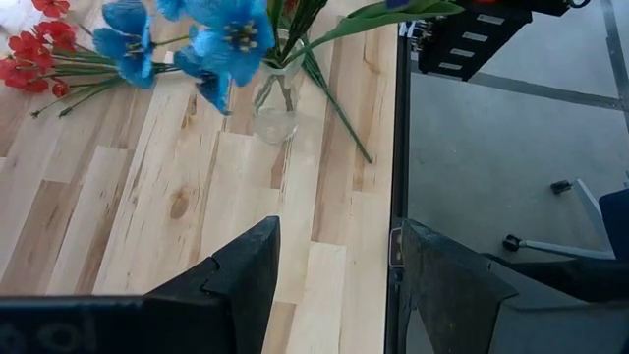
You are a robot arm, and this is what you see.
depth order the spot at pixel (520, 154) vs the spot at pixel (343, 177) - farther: the spot at pixel (520, 154)
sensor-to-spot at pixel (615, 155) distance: 1.52 m
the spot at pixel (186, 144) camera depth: 0.38 m
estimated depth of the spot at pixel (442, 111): 1.46 m
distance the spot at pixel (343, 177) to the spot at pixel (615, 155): 1.81 m
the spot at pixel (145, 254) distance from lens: 0.34 m
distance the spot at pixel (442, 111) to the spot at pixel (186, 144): 1.34 m
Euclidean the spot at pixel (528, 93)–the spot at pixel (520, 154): 0.35 m
